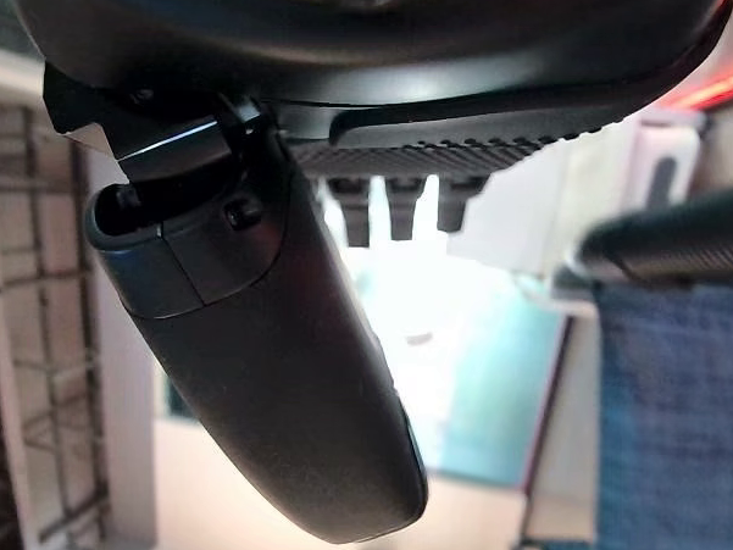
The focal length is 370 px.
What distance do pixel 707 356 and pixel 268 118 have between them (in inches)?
11.33

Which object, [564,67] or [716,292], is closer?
[564,67]

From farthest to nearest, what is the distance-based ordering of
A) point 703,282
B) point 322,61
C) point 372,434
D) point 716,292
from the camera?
1. point 716,292
2. point 703,282
3. point 372,434
4. point 322,61

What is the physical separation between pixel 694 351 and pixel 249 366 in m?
0.277

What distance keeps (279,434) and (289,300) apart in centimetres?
2.6

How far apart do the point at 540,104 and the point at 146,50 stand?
0.053 meters

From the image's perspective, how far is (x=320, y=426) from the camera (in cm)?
6.6

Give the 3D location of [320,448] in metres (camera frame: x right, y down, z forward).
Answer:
(-0.009, 0.032, 0.067)

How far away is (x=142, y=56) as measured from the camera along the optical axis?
0.047 m

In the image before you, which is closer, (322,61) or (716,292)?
(322,61)

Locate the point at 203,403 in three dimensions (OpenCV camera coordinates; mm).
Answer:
(-29, 23, 64)

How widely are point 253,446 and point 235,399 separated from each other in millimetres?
11

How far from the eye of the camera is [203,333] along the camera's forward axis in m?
0.059

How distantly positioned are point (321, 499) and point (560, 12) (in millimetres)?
86

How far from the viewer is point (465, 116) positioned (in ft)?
0.185

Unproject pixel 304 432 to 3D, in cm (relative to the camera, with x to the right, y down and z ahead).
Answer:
(-1.1, 2.9, 6.6)

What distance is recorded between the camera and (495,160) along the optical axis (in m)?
0.077

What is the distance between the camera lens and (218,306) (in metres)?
0.058

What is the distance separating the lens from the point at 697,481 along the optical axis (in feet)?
0.701

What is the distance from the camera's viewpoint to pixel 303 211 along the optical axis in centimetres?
6.1

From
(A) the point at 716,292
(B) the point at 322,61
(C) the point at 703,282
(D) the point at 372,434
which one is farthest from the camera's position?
(A) the point at 716,292

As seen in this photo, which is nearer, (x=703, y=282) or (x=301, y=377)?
(x=301, y=377)

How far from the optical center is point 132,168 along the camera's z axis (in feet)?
0.177
